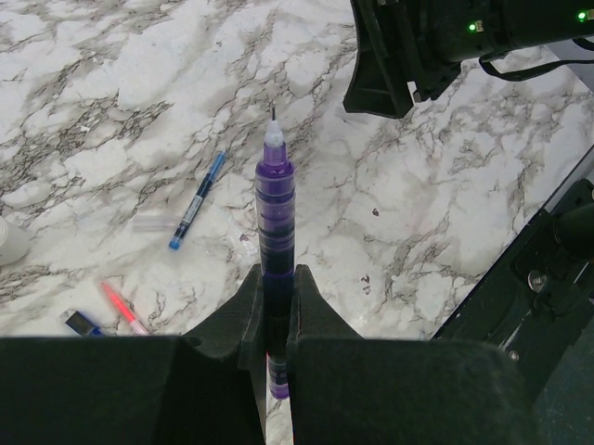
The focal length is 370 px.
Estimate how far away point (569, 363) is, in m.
0.414
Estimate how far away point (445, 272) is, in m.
0.415
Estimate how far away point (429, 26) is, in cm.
25.6
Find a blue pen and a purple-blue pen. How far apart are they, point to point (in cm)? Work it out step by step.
Blue pen: pixel (207, 183), depth ≈ 37.3 cm
Purple-blue pen: pixel (275, 171), depth ≈ 8.3 cm
Gap across the image ≈ 9.5 cm
Depth gap = 37.3 - 8.3 = 29.0 cm
Distance = √(gap across the image² + depth gap²) = √(9.5² + 29.0²) = 30.5 cm
